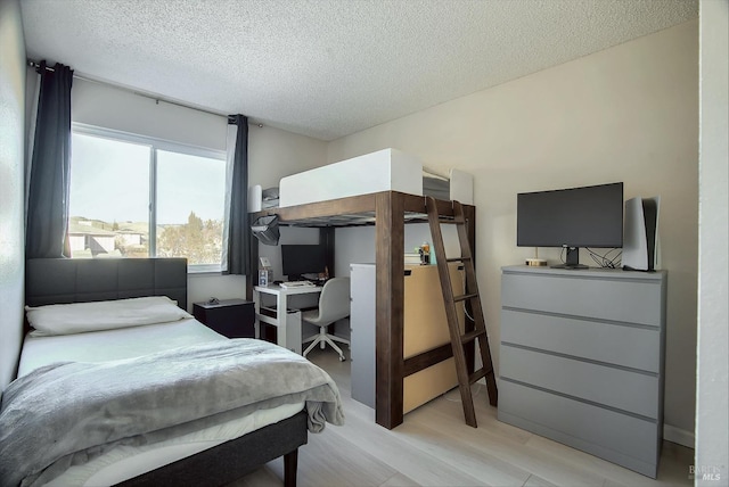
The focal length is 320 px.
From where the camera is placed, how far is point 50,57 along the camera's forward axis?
254 cm

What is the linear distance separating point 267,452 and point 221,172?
123 inches

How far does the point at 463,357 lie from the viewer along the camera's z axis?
2338 mm

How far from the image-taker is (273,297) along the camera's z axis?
3973 mm

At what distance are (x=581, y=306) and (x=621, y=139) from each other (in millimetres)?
1292

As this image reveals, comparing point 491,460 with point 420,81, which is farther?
point 420,81

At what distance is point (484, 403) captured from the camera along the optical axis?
265cm

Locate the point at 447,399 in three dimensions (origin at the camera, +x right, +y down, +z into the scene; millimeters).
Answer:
(683, 1296, 2688)

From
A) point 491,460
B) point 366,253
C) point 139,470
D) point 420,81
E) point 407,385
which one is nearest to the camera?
point 139,470

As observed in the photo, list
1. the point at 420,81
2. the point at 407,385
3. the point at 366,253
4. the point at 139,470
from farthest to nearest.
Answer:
the point at 366,253 > the point at 420,81 > the point at 407,385 > the point at 139,470

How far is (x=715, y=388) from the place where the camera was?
0.73m

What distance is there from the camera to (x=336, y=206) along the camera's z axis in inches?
106

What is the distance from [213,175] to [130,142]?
80 centimetres

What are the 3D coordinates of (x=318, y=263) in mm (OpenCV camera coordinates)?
(-611, 264, 4301)

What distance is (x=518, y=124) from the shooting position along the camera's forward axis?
9.26 feet

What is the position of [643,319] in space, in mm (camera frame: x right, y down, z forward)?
(1538, 418, 1794)

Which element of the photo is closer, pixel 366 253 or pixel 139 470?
pixel 139 470

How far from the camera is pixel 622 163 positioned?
233cm

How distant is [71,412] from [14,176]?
149 cm

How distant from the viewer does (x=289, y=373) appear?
1.58 m

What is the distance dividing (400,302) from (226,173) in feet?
8.45

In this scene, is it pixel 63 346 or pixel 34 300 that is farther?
pixel 34 300

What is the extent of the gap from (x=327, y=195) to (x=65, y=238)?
7.22 feet
